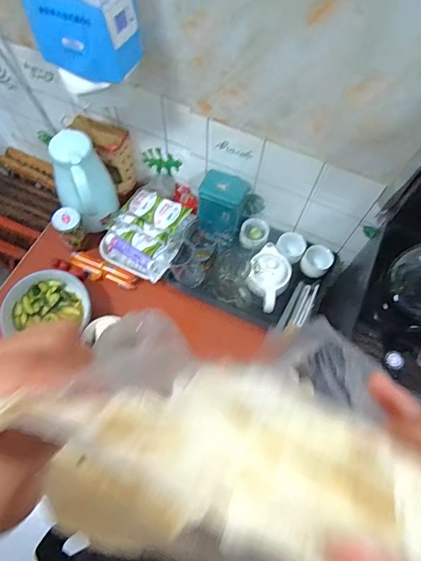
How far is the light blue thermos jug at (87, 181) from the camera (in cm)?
85.8
